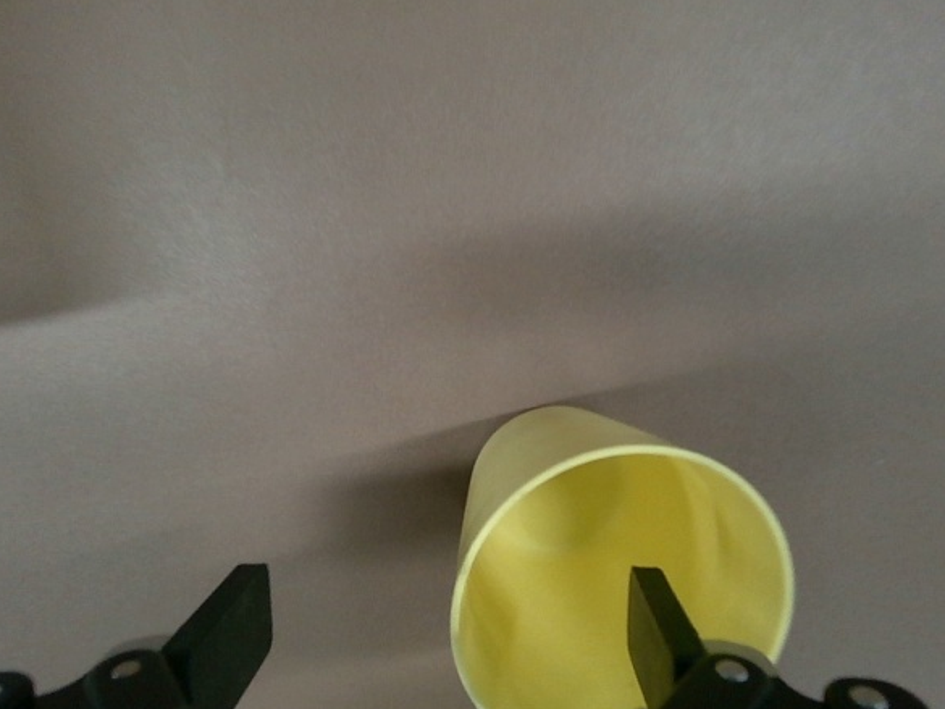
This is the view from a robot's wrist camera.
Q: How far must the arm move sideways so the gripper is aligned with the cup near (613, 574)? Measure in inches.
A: Right 2.0 in
